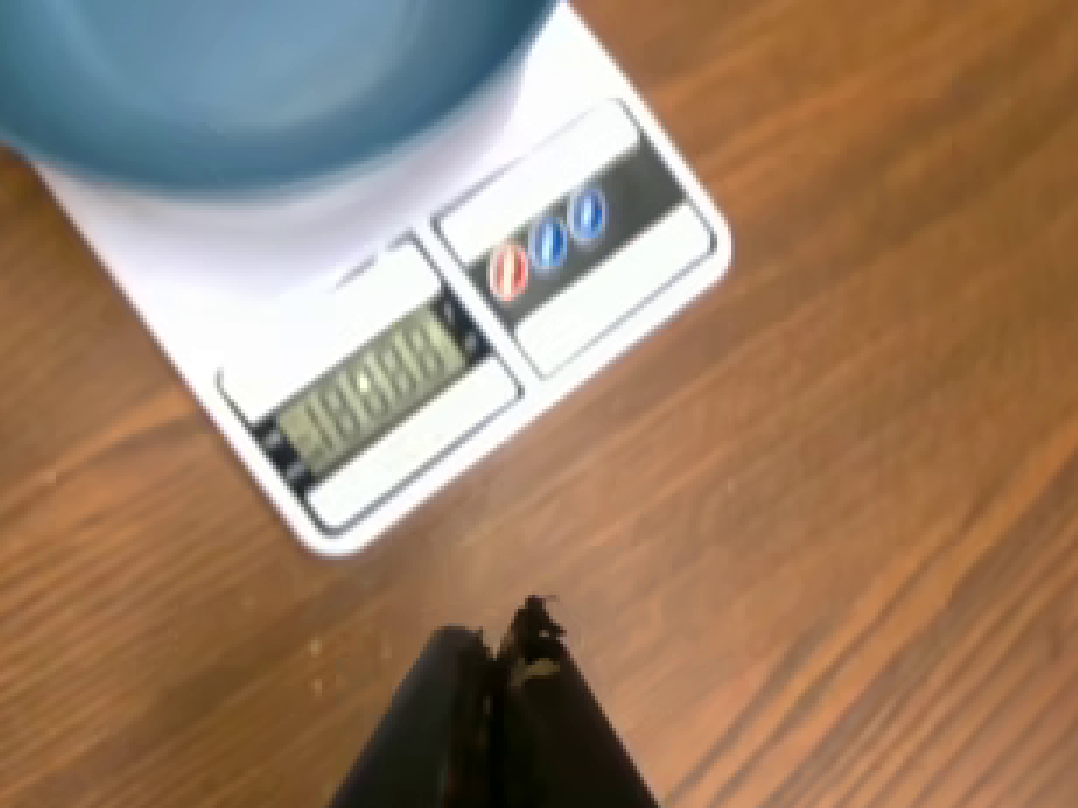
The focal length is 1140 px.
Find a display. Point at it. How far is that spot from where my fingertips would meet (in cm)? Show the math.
Where the fingertips would meet: pixel (497, 684), depth ~ 9.5 cm
Display: pixel (414, 362), depth ~ 31.7 cm
Forward = object depth - fingertip depth = 31.7 - 9.5 = 22.2 cm
Right of the fingertips ~ -2.5 cm
Down from the fingertips ~ -1.2 cm
Total distance = sqrt(forward**2 + right**2 + down**2) = sqrt(22.2**2 + (-2.5)**2 + (-1.2)**2) = 22.4 cm
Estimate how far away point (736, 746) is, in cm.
32.5
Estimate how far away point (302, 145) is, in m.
0.293
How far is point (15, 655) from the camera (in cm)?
30.7
